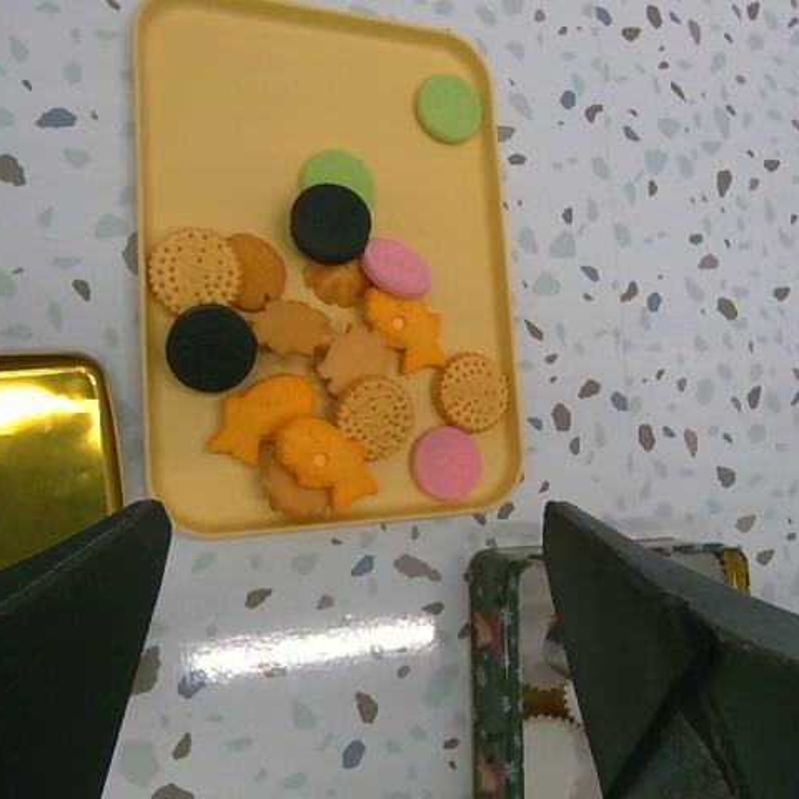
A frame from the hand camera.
Prompt: If the image is split into two equal columns numbered 0 and 1 from the right, which holds the yellow tray @ 250,87, column 0 or column 1?
Response: column 1

Prompt: Turning the image 90 degrees counterclockwise, in which half would the yellow tray @ 250,87 land, top or bottom?
Response: bottom

